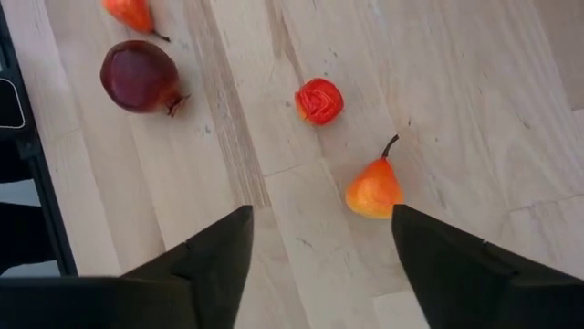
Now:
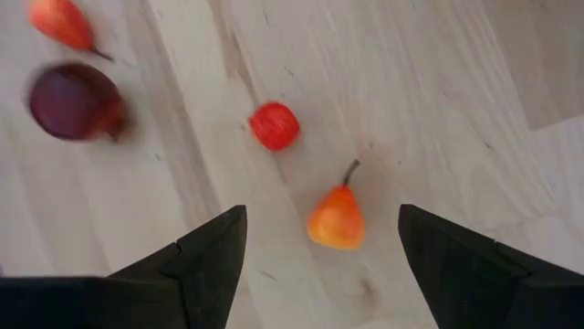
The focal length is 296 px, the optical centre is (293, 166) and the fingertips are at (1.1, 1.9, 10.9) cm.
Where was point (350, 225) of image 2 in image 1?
[387, 195]
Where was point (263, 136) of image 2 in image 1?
[309, 110]
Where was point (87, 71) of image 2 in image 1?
[152, 48]
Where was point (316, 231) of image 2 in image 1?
[354, 201]
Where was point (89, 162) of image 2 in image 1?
[149, 133]
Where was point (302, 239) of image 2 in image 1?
[339, 210]
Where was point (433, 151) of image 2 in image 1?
[471, 129]
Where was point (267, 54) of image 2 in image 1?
[314, 36]
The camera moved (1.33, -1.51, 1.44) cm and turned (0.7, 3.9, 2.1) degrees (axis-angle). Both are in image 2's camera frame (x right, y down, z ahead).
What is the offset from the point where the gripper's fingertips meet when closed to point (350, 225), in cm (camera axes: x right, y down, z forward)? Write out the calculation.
Same point in image 1: (387, 195)
Lens distortion: small
With the camera's turn undone = (387, 195) rotated by (-0.7, -3.9, -2.1) degrees = (366, 195)
Parallax in y = 195 − 225 = -30 px
Pixels from centre = 195 − 166 = 29 px
Depth = (focal length × move down − pixels from centre × move ahead) ÷ parallax = (296 × (-1.51) − 29 × 1.44) ÷ (-30) = (-446.96 − 41.76) ÷ (-30) = -488.72 ÷ (-30) = 16.3 cm
Right of the camera = (x − centre x) × depth ÷ focal length = (350 − 293) × 16.3 ÷ 296 = 3.1 cm
Down from the camera = (y − centre y) × depth ÷ focal length = (225 − 166) × 16.3 ÷ 296 = 3.2 cm
Offset = (right, down, depth) − fingertips = (3.1, 3.2, 16.3) − (1.1, 1.9, 10.9) = (2.0, 1.3, 5.4) cm
Is that point where the fingertips would close? no
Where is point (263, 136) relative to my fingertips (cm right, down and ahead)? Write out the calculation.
Same point in image 1: (309, 110)
Lens distortion: small
With the camera's turn undone = (309, 110) rotated by (-0.7, -3.9, -2.1) degrees = (287, 114)
Parallax in x = 287 − 263 = 24 px
Pixels from centre = 287 − 293 = -6 px
Depth = (focal length × move right − pixels from centre × move ahead) ÷ parallax = (296 × 1.33 − (-6) × 1.44) ÷ 24 = (393.68 − (-8.64)) ÷ 24 = 402.32 ÷ 24 = 16.8 cm
Right of the camera = (x − centre x) × depth ÷ focal length = (263 − 293) × 16.8 ÷ 296 = -1.7 cm
Down from the camera = (y − centre y) × depth ÷ focal length = (136 − 166) × 16.8 ÷ 296 = -1.7 cm
Offset = (right, down, depth) − fingertips = (-1.7, -1.7, 16.8) − (1.1, 1.9, 10.9) = (-2.8, -3.6, 5.9) cm
Is that point where the fingertips would close? no
